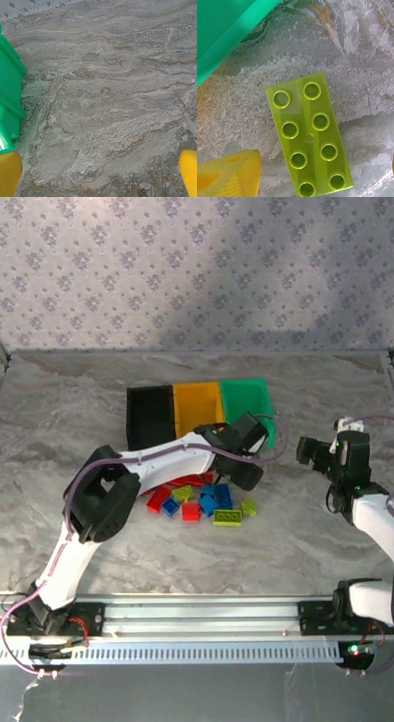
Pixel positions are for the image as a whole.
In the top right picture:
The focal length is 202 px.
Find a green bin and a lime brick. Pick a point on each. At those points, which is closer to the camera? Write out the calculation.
Green bin: at (207, 12), depth ≈ 8.1 cm
Lime brick: at (309, 150), depth ≈ 10.7 cm
Compare the depths: 8.1 < 10.7
Closer: green bin
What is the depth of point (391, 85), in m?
0.12
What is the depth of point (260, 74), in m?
0.12
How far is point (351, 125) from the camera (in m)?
0.12
